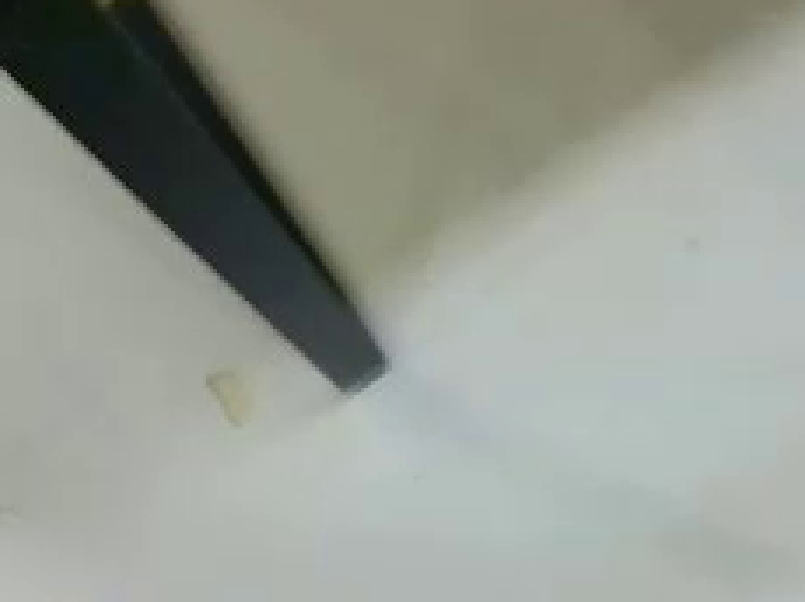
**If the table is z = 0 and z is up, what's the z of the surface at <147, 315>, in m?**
0.00 m

